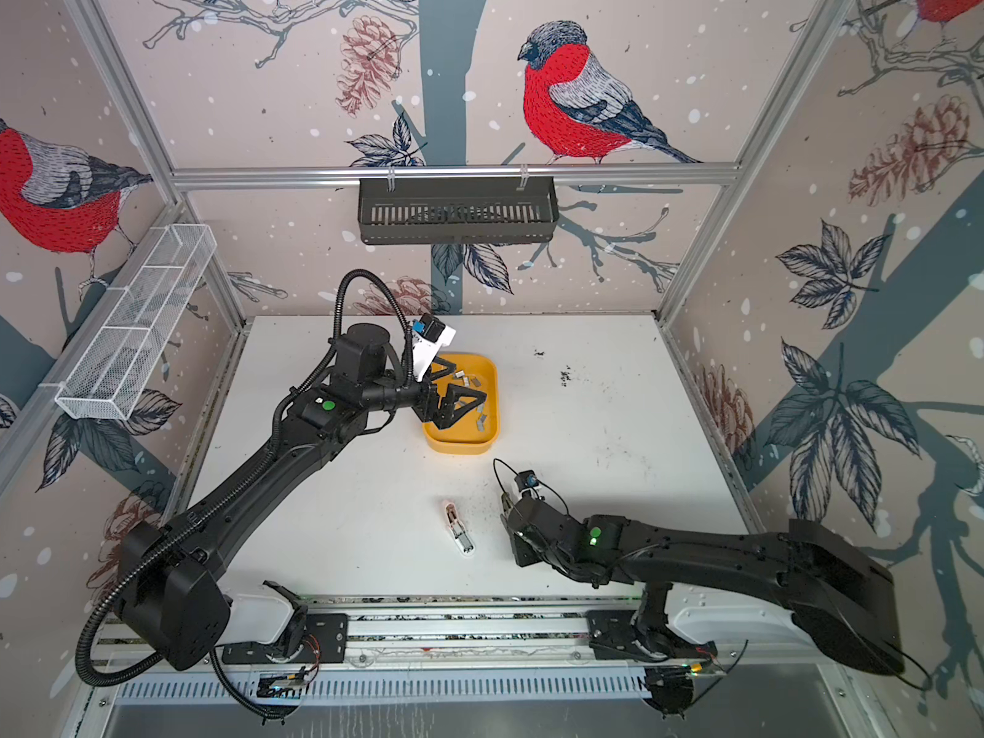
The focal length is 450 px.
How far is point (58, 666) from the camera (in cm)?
68.7
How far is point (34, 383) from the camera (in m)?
0.64
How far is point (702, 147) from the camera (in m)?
0.91
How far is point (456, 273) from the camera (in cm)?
117.8
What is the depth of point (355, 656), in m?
0.74
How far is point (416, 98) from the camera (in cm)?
86.5
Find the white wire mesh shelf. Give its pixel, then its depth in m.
(138, 311), 0.815 m
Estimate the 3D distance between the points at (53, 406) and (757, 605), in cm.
95.0
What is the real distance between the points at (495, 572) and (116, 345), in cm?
77.7
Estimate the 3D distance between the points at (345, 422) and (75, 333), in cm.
50.2
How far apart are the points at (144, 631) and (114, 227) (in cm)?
70.5
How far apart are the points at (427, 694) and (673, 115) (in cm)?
112.9
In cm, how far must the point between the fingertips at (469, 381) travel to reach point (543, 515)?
22.5
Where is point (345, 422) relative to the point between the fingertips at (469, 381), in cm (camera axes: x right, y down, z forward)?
-16.8, 4.0, -16.4
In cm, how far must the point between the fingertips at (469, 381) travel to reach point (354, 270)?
26.1
